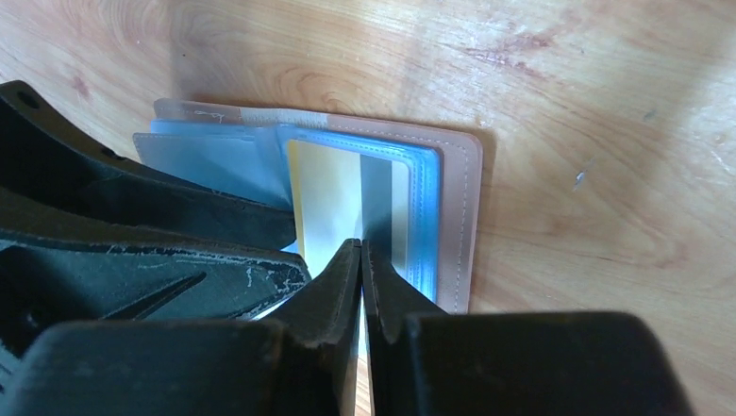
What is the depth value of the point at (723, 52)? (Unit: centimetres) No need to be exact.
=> Close to 9 centimetres.
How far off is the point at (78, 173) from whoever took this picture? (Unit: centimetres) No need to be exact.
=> The depth is 15 centimetres.
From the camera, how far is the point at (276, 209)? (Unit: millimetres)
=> That's 171 millimetres.
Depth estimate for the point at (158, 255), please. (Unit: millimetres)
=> Approximately 124 millimetres.
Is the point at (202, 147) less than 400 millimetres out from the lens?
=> yes
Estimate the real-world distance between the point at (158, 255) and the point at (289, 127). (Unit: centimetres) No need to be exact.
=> Looks like 7 centimetres.
